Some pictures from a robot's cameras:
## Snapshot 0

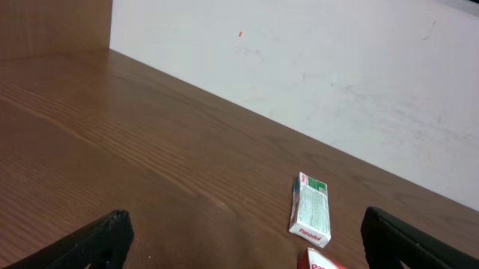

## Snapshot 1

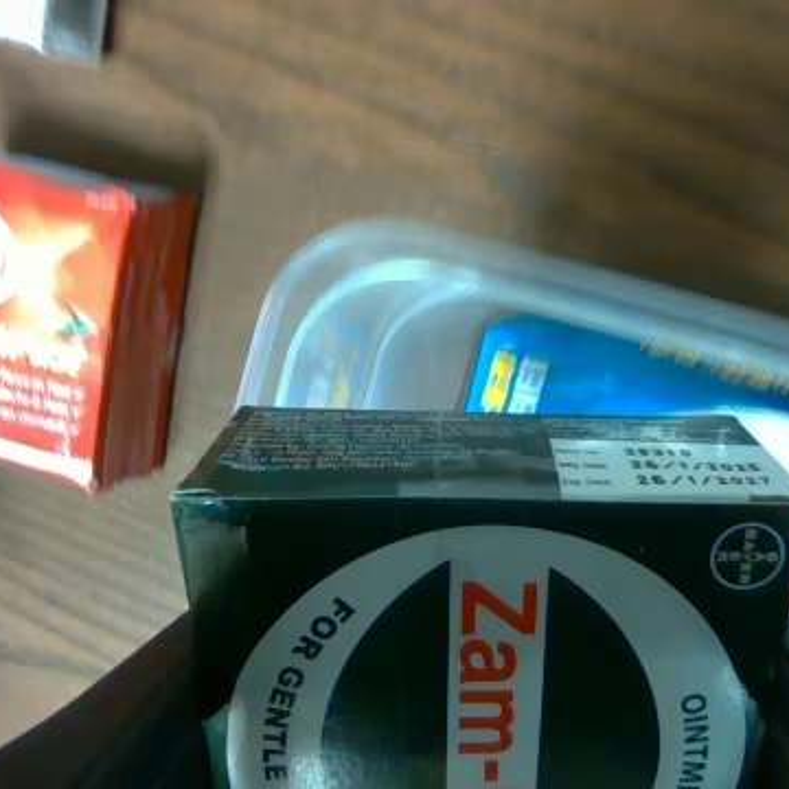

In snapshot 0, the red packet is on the right.
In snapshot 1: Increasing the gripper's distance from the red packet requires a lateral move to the right.
